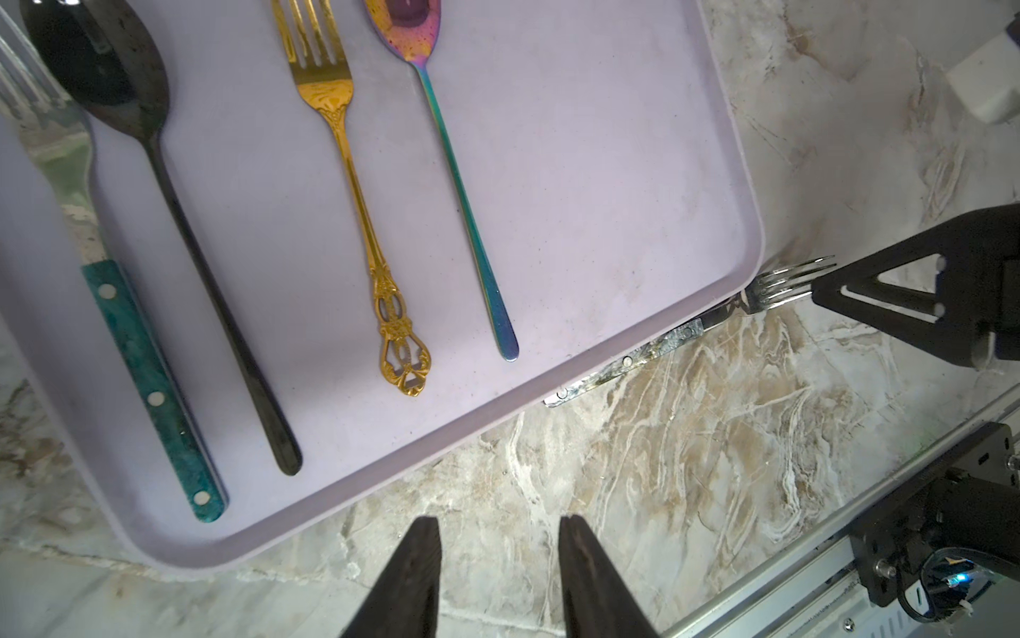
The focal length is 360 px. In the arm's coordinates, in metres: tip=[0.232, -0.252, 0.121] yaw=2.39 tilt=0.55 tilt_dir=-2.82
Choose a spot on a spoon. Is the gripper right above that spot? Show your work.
Spoon: pixel (93, 43)
Going straight down, the gripper lands at: (450, 427)
Error right in the picture ≈ -0.141 m
Error up in the picture ≈ 0.155 m
Picture right, in the arm's axes = (cos(yaw), sin(yaw)) = (cos(2.39), sin(2.39)) = (-0.731, 0.683)
Picture up, in the arm's axes = (-sin(yaw), cos(yaw)) = (-0.683, -0.731)
Move = error right × picture right + error up × picture up = -0.141 × (-0.731, 0.683) + 0.155 × (-0.683, -0.731) = (-0.003, -0.210) m
New position = tip + move = (0.232, -0.252) + (-0.003, -0.210) = (0.229, -0.462) m
Length of the move = √((-0.003)² + (-0.210)²) = 0.210 m
Lined up (within 0.02 m)? 0.210 ≥ 0.02, so no
